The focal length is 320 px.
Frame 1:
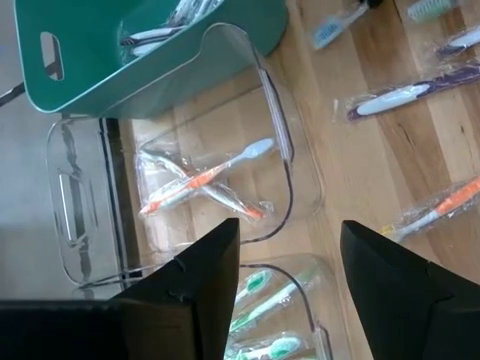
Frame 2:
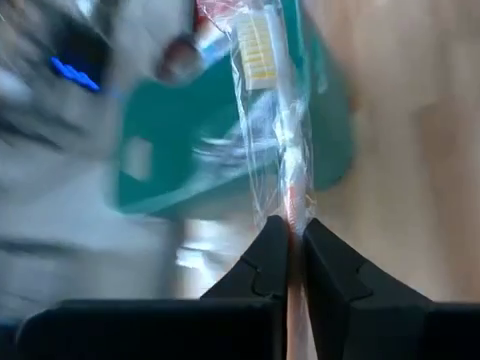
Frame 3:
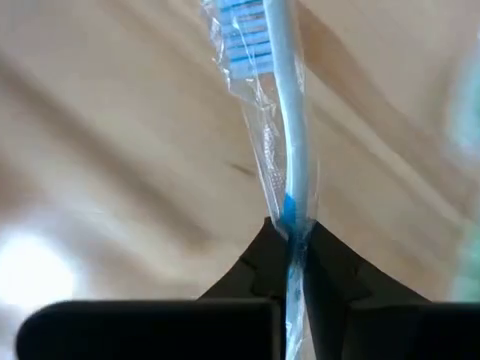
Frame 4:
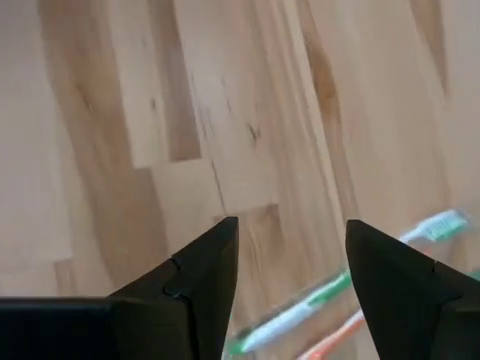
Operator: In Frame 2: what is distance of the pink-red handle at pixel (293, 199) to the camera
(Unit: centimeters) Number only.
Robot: 10.2
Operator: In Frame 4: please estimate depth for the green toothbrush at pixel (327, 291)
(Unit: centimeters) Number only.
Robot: 21.4
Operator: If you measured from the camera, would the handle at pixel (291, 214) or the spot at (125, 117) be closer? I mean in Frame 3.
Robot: handle at pixel (291, 214)
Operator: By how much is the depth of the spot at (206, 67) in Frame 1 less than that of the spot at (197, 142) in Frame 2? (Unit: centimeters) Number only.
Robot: 14.3
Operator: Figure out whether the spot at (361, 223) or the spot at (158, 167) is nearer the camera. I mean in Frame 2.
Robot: spot at (361, 223)
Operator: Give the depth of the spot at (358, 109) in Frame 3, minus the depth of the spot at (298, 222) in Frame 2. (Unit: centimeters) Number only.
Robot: 2.9
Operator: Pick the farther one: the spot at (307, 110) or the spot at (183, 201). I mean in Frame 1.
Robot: spot at (183, 201)
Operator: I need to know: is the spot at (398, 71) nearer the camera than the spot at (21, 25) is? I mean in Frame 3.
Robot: Yes
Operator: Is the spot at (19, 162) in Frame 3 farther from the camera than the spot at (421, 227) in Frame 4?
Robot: No
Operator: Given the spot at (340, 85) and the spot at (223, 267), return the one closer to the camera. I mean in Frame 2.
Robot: spot at (340, 85)
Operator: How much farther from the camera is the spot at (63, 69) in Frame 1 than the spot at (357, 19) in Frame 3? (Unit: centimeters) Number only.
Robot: 27.6
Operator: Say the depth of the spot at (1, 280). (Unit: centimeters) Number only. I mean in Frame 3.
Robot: 19.8
